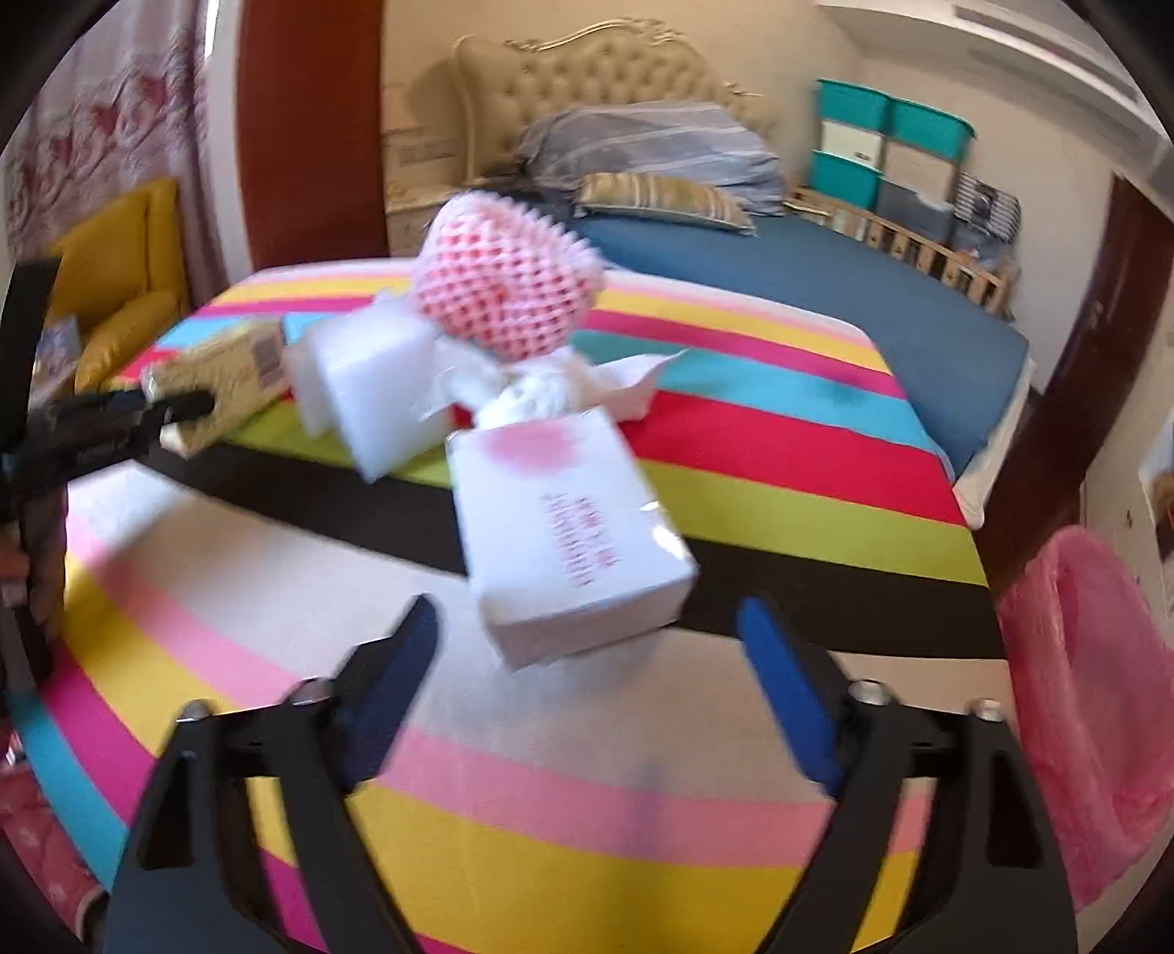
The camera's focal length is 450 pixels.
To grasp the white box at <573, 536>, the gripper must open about 6 centimeters.
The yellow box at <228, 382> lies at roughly 20 centimeters from the camera.
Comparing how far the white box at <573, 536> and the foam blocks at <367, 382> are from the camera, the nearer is the white box.
